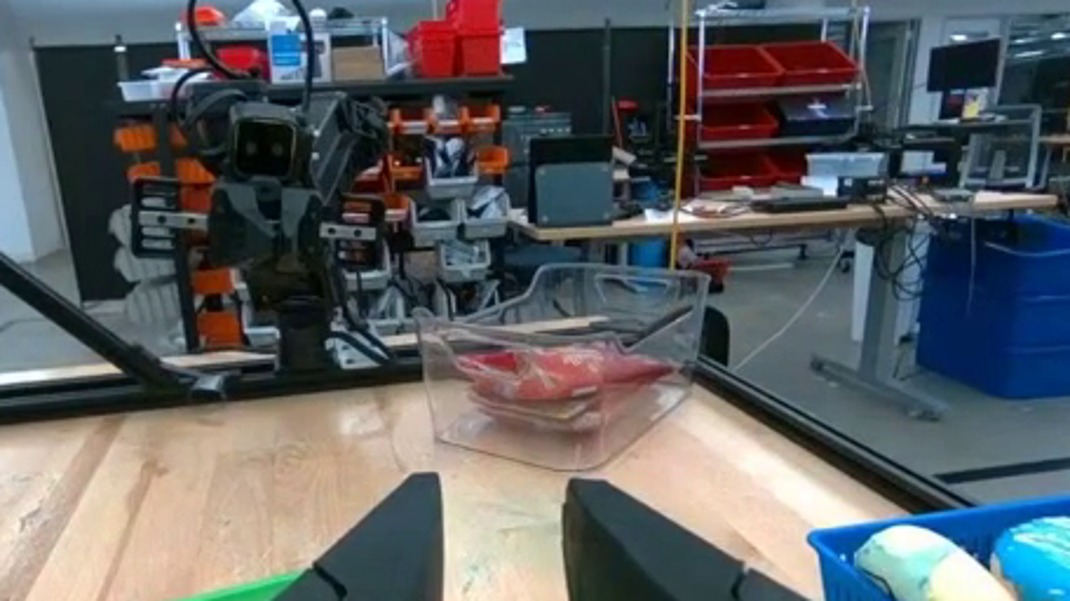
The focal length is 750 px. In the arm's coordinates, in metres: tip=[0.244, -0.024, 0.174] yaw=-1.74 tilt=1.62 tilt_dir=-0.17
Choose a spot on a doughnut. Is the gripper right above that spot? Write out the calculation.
Doughnut: at (930, 576)
Going straight down, the gripper lands: below the picture
Offset right in the picture ≈ 0.176 m
Offset up in the picture ≈ 0.148 m
Picture right, in the arm's axes = (cos(yaw), sin(yaw)) = (cos(-1.74), sin(-1.74)) = (-0.168, -0.986)
Picture up, in the arm's axes = (-sin(yaw), cos(yaw)) = (0.986, -0.168)
Move = offset right × picture right + offset up × picture up = 0.176 × (-0.168, -0.986) + 0.148 × (0.986, -0.168) = (0.116, -0.198) m
New position = tip + move = (0.244, -0.024) + (0.116, -0.198) = (0.360, -0.222) m
Distance to move = √(0.116² + (-0.198)²) = 0.229 m
Lined up (within 0.02 m)? 0.229 ≥ 0.02, so no
